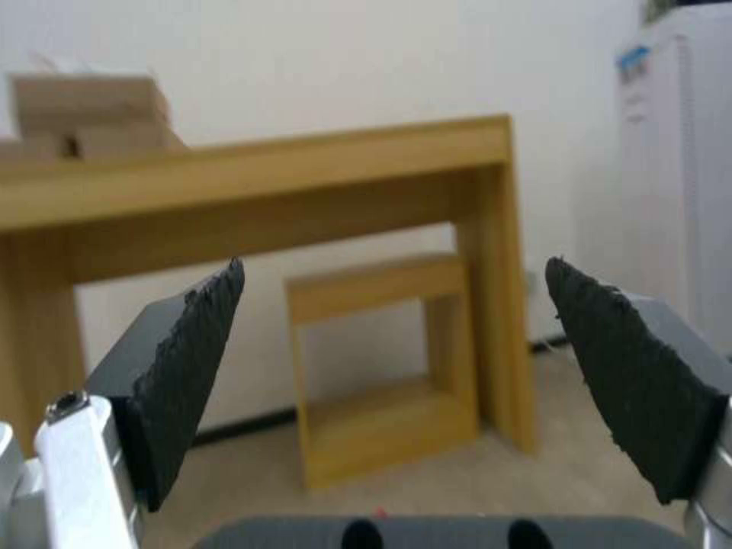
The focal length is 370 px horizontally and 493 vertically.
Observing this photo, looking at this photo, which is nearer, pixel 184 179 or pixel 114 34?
pixel 184 179

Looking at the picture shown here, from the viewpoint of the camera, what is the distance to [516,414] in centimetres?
114.6

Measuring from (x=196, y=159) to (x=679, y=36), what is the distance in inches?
63.22

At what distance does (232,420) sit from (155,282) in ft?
1.720

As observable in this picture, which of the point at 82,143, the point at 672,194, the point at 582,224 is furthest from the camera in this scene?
the point at 582,224

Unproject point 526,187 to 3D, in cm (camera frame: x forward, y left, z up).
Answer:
(181.8, -78.2, 32.3)

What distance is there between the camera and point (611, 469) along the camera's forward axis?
39.70 inches

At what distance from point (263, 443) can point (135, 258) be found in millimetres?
694

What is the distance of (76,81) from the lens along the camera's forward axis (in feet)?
2.726

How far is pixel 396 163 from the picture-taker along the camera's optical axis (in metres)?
0.996

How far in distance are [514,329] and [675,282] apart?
2.627 feet

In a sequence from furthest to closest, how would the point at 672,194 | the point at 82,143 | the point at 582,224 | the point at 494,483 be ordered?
the point at 582,224 → the point at 672,194 → the point at 494,483 → the point at 82,143

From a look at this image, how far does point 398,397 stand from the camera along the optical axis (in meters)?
1.413

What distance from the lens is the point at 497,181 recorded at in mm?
1111

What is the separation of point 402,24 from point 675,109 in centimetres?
108.7

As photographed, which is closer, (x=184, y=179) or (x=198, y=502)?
(x=184, y=179)

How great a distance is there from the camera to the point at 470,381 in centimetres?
123.3

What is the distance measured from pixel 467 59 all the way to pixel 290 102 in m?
0.840

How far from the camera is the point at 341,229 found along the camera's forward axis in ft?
4.378

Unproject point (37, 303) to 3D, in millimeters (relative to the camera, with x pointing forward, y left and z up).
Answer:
(967, 880, -58)

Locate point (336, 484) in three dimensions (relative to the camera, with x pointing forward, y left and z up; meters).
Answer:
(1.139, 0.098, -0.490)

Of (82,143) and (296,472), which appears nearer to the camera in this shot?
(82,143)

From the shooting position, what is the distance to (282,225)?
4.217 feet
